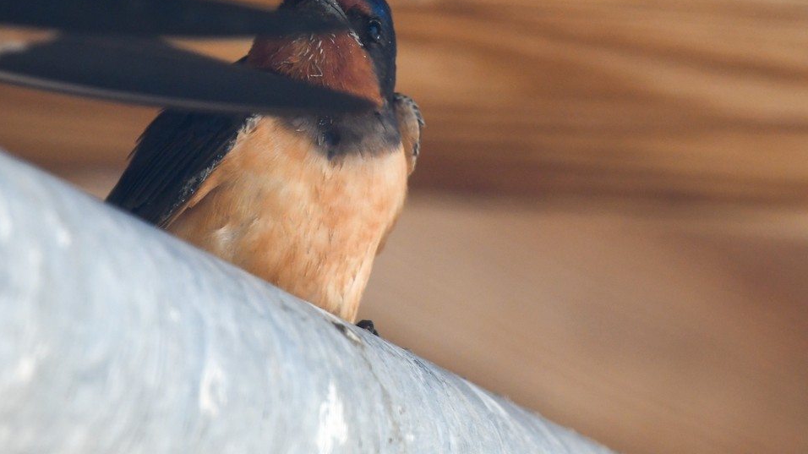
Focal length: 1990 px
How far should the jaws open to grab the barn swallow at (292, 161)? 5.8 centimeters.
